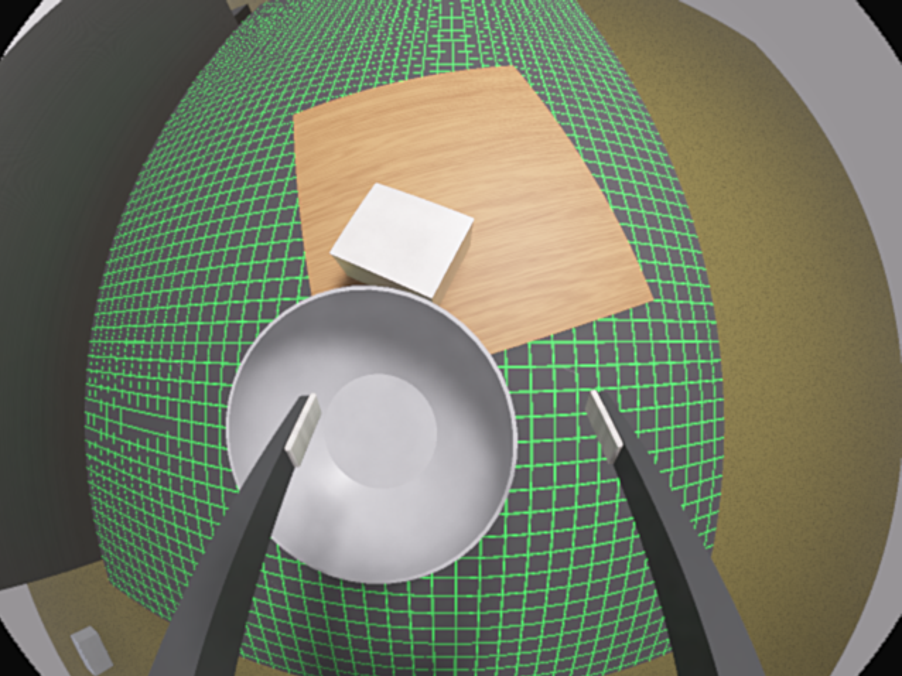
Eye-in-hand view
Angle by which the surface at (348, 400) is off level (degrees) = 0 deg
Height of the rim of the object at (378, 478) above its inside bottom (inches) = 2.3 inches
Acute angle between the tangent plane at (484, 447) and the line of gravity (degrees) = 38 deg
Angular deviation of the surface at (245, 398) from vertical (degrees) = 10 deg
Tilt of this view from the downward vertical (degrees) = 11 deg
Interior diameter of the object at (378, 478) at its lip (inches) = 6.4 inches
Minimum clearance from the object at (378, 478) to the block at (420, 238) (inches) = 0.4 inches
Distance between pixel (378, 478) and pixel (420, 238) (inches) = 6.5 inches
